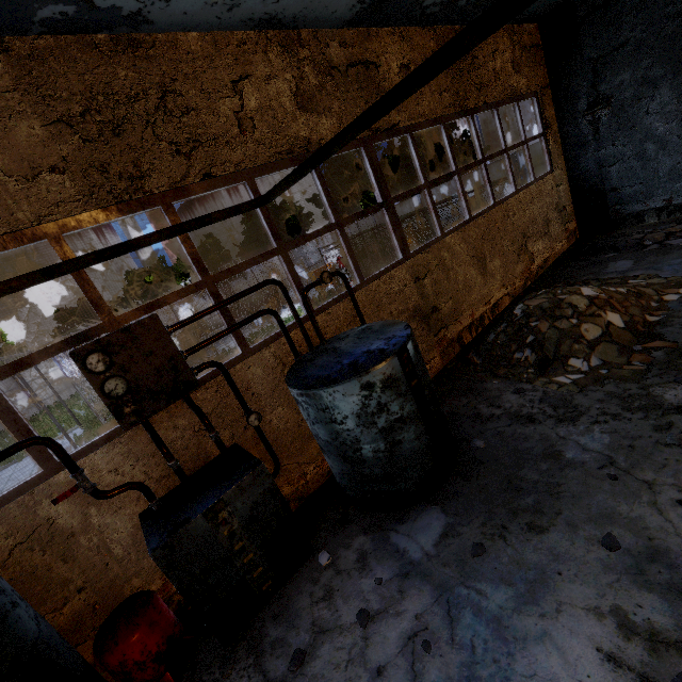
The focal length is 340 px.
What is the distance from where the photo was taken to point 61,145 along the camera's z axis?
12.6 feet

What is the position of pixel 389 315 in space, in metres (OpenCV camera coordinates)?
(0.98, -0.51, 6.90)

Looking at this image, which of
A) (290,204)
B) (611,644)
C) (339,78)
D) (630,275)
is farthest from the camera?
(290,204)

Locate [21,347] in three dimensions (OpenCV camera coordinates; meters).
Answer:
(-28.79, 0.62, 30.77)

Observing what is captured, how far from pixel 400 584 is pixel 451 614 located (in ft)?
2.07

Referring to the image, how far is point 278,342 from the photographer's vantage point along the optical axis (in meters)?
5.45

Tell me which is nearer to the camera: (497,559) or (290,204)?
(497,559)

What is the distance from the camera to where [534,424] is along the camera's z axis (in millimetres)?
5195

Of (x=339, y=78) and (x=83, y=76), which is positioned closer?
(x=83, y=76)

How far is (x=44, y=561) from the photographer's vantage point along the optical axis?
12.4 feet

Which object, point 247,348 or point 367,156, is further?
point 367,156

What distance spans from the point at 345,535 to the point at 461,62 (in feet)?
34.6

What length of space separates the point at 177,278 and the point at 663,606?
4039 cm

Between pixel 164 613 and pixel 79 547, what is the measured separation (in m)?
1.25

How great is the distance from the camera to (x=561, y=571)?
3.33 metres

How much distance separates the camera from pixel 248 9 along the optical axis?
4.71 meters

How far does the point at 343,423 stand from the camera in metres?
4.35

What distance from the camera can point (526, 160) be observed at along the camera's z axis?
10484 millimetres

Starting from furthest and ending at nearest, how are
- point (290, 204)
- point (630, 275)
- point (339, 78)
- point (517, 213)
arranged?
point (290, 204)
point (517, 213)
point (630, 275)
point (339, 78)

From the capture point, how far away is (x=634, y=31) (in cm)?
934

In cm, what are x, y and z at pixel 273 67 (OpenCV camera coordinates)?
(-107, -431, 538)

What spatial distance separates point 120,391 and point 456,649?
14.0 ft

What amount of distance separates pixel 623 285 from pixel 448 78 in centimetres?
625
